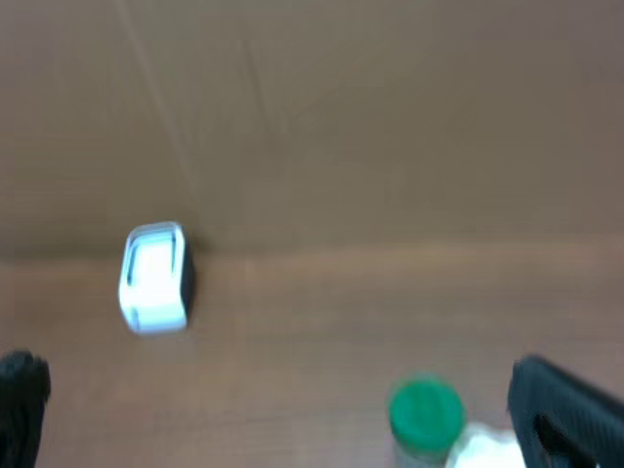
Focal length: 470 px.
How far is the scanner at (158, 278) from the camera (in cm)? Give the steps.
Real size ≈ 10.6 cm
Endpoints: (120, 278), (195, 278)
Apparent size = 195 − 120 = 75 px
Distance = focal length × real size / apparent size = 470 × 10.6 / 75 = 66.4 cm
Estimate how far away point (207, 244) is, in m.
0.792
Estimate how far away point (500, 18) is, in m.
0.502
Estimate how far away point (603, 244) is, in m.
0.626
